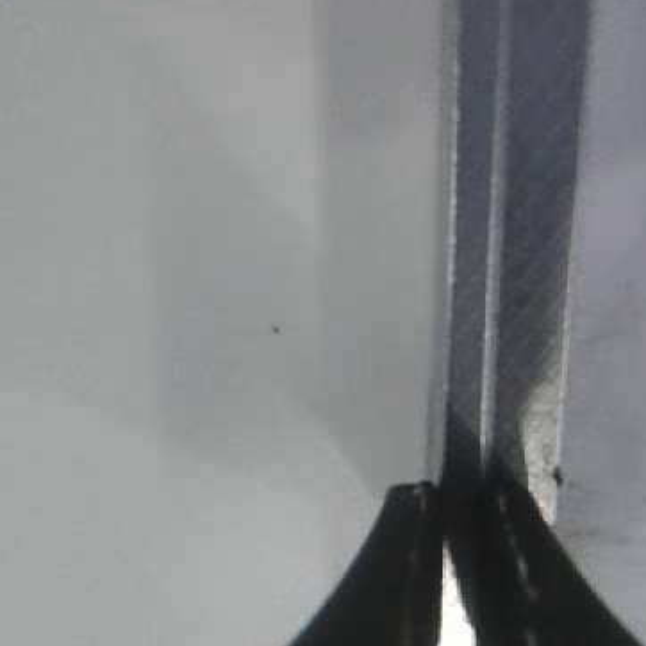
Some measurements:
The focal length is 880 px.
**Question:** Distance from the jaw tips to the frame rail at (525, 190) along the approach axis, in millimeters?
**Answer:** about 9 mm

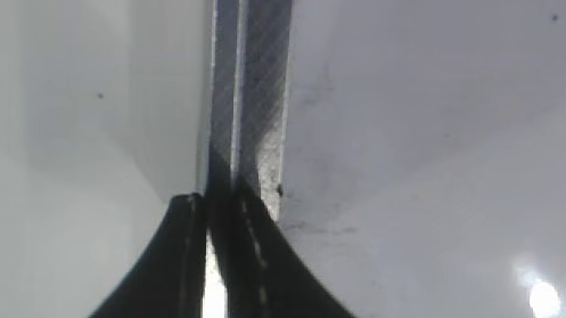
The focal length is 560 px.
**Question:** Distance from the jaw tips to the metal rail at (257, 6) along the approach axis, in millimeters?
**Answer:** about 9 mm

